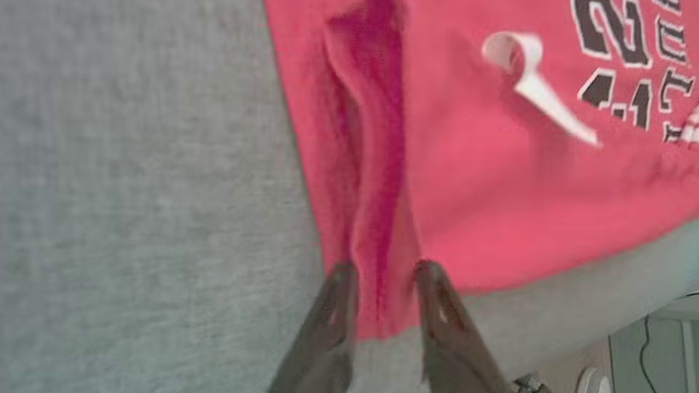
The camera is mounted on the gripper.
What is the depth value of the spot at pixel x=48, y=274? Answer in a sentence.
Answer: From where the picture was taken, the spot at pixel x=48, y=274 is about 8.6 cm away.
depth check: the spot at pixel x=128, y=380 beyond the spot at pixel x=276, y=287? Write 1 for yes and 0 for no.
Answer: 0
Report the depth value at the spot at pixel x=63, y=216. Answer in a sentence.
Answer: The photo places the spot at pixel x=63, y=216 at a depth of 8.9 cm.
